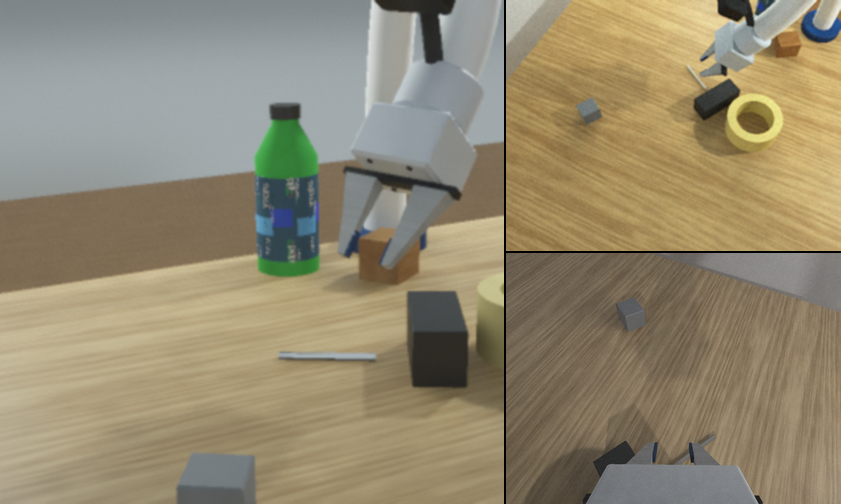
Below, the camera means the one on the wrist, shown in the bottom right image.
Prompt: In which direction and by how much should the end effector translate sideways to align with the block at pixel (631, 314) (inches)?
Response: Around 2.7 inches to the left.

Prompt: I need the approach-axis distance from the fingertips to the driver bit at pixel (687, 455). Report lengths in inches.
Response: About 2.4 inches along the axis.

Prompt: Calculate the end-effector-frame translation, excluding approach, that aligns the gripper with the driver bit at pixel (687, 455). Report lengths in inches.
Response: Slide 0.7 inches to the right and 1.9 inches down.

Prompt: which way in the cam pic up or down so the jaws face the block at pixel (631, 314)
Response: In the picture, up.

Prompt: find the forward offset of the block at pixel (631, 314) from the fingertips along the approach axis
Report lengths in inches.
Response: Around 6.6 inches to go.

